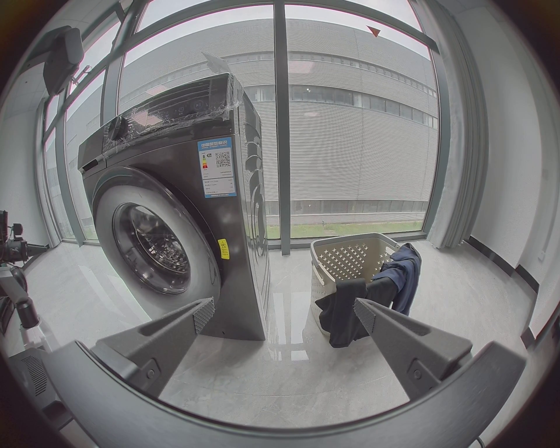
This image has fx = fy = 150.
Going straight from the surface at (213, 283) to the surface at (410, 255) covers 63.2 centimetres.
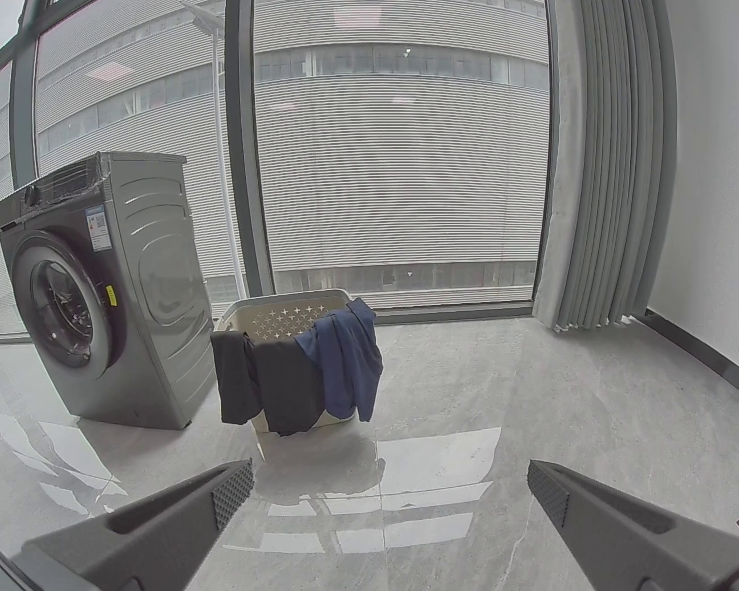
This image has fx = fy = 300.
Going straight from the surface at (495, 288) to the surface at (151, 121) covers 193.9 centimetres.
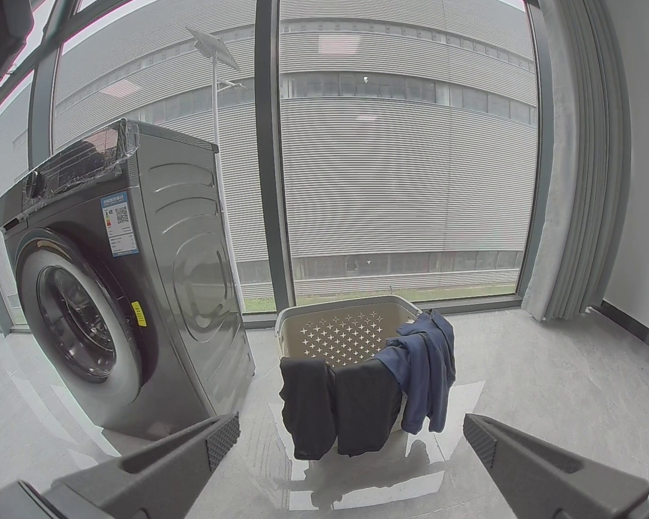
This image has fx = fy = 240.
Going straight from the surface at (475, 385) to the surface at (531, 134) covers 139.4 centimetres.
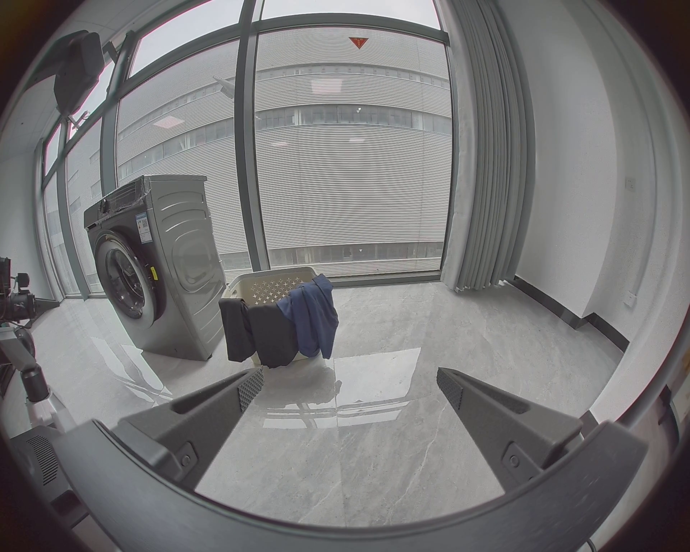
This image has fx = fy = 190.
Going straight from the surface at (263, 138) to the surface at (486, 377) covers 179.8 centimetres.
